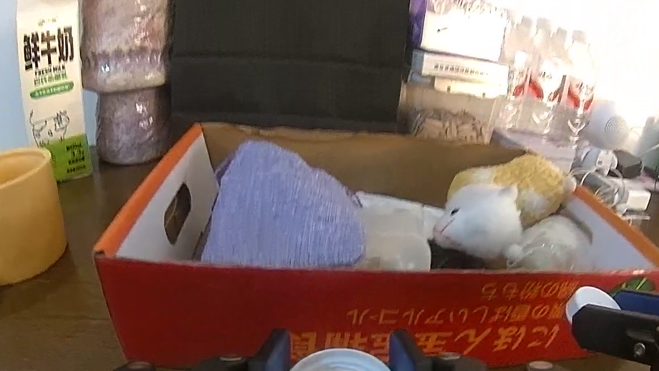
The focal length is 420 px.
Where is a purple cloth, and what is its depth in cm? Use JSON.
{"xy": [280, 211], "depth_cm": 23.9}
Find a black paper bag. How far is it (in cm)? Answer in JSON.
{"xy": [292, 1], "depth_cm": 39.7}
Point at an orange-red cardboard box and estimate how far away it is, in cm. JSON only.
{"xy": [179, 311], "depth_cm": 18.3}
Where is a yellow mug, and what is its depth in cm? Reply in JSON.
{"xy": [3, 226], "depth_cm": 22.3}
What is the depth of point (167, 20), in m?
0.403
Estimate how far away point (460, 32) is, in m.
0.401
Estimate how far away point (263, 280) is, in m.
0.177
